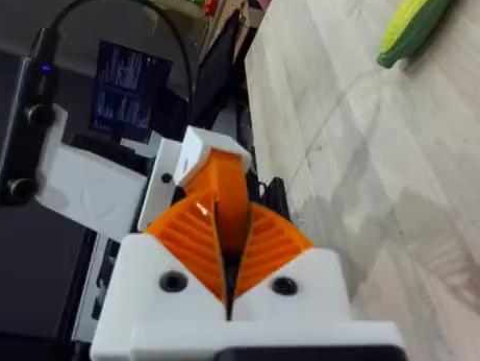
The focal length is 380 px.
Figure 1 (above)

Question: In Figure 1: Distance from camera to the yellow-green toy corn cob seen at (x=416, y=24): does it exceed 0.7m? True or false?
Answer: false

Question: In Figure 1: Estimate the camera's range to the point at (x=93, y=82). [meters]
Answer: 3.19m

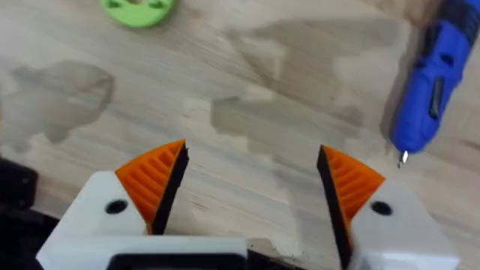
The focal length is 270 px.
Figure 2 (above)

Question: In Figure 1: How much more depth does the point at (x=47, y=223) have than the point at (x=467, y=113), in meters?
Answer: 1.91m

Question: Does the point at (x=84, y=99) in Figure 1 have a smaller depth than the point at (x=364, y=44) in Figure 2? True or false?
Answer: false

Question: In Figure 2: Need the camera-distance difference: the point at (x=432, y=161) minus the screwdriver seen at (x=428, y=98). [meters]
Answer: 0.06m

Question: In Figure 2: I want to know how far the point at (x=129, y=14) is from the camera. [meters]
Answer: 0.32m

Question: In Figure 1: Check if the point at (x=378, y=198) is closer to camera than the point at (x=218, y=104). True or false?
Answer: true

